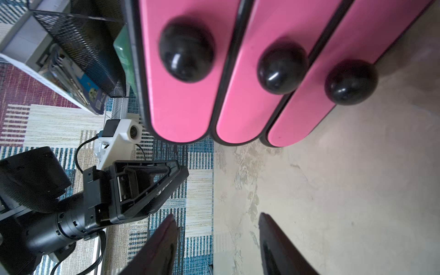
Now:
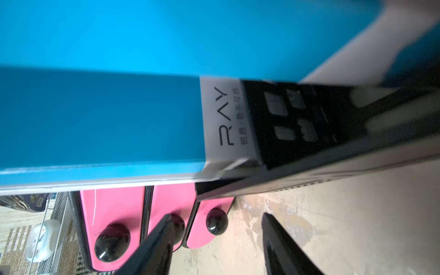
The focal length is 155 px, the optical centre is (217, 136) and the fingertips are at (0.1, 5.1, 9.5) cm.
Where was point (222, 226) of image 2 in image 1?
[364, 87]
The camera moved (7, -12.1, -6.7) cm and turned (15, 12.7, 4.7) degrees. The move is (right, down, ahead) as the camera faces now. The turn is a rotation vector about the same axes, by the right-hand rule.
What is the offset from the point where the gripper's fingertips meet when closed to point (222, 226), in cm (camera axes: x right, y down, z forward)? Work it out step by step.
Same point in image 1: (364, 87)
Lens distortion: small
Without the rotation = (364, 87) rotated by (-15, -12.7, -4.7) degrees = (302, 125)
Shift in y = 125 - 226 = -101 px
Pixels from centre = 125 - 136 = -11 px
Depth = (focal length · move down - pixels from centre · move ahead) / shift = (155 · (-12.1) - (-11) · (-6.7)) / (-101) = (-1875.5 - 73.7) / (-101) = -1949.2 / (-101) = 19.3 cm
Right of the camera ≈ 0.7 cm
Down from the camera ≈ 10.5 cm
Offset = (right, down, depth) - fingertips = (0.7, 10.5, 19.3) - (0.1, 5.1, 9.5) = (0.6, 5.4, 9.8) cm
If I closed now, would that point be between the fingertips? no
